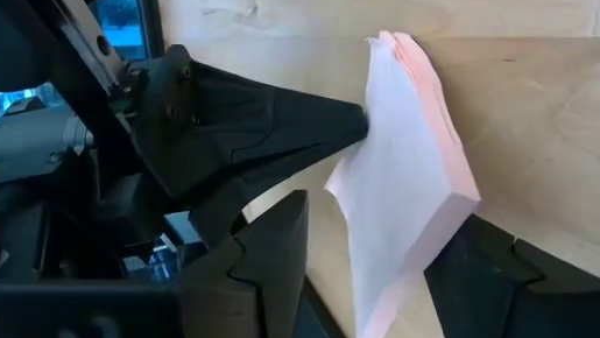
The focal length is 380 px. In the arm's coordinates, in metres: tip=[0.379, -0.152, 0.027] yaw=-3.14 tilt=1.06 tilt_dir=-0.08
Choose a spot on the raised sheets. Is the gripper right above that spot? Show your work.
Raised sheets: pixel (408, 188)
Going straight down, the gripper lands at: (431, 193)
Offset right in the picture ≈ 0.013 m, ignoring height (the point only appears left of the landing spot because of the viewpoint)
Offset up in the picture ≈ 0.010 m
Picture right, in the arm's axes = (cos(yaw), sin(yaw)) = (cos(-3.14), sin(-3.14)) = (-1.000, -0.002)
Picture up, in the arm's axes = (-sin(yaw), cos(yaw)) = (0.002, -1.000)
Move = offset right * picture right + offset up * picture up = 0.013 * (-1.000, -0.002) + 0.010 * (0.002, -1.000) = (-0.013, -0.010) m
Goal = tip + move = (0.379, -0.152) + (-0.013, -0.010) = (0.366, -0.162) m
Distance to move = sqrt((-0.013)^2 + (-0.010)^2) = 0.016 m
Lined up (within 0.02 m)? 0.016 < 0.02, so yes
